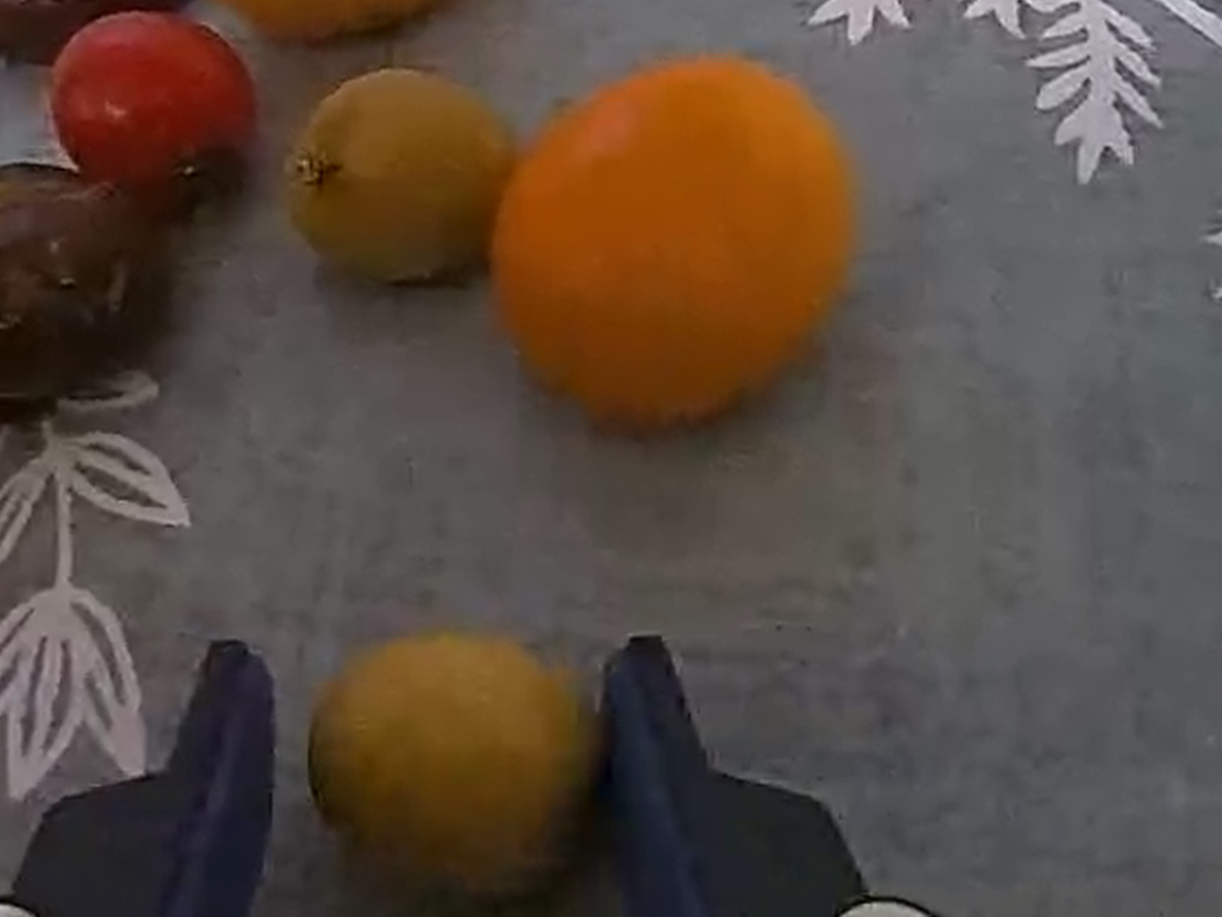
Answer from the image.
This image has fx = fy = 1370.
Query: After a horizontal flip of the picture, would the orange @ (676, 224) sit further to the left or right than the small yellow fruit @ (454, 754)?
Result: left
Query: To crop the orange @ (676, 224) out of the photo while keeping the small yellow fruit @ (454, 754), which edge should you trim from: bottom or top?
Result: top
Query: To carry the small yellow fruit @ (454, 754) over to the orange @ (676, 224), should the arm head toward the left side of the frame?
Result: no
